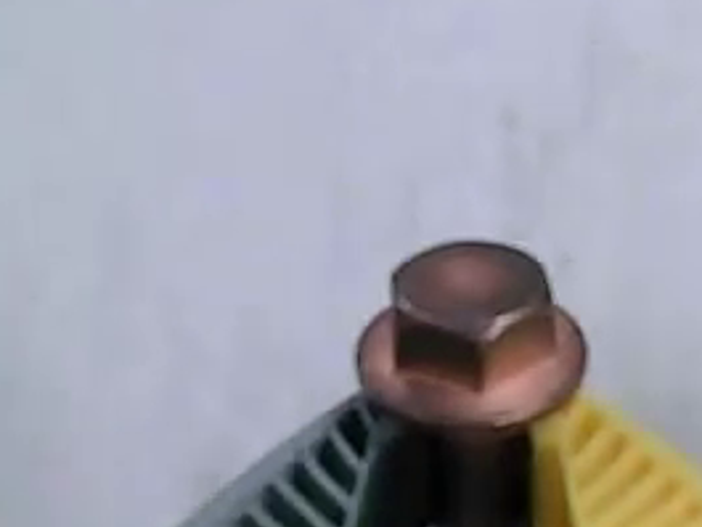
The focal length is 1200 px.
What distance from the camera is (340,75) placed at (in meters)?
0.286

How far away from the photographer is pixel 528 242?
0.274 m

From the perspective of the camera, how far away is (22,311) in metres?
0.276

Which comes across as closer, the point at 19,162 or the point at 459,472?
the point at 459,472

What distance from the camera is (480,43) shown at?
0.938ft

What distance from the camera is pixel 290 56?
0.942 ft

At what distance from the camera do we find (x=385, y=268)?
0.899 feet

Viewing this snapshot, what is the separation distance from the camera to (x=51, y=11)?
292 millimetres

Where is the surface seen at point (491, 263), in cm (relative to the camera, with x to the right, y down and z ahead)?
(1.3, 0.0, 11.4)

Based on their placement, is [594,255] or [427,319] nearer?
[427,319]

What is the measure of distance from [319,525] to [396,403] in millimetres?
14

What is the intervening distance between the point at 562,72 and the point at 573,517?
19.3 cm

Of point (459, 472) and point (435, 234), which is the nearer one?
point (459, 472)

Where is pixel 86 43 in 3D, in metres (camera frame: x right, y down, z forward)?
(-0.061, -0.052, 0.290)

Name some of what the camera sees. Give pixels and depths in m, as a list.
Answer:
- copper bolt [475, 496]: 0.116 m

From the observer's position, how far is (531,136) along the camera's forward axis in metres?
0.280
